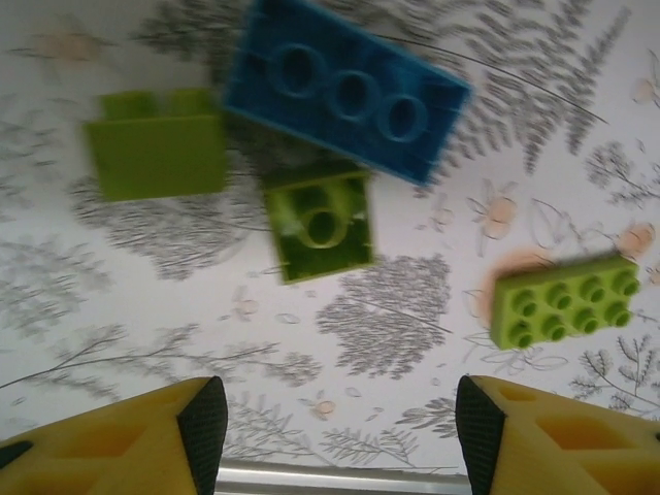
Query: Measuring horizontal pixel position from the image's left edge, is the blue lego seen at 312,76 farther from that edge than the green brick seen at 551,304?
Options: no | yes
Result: no
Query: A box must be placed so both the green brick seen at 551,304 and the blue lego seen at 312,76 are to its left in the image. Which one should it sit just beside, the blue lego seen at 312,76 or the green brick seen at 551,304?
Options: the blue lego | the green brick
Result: the green brick
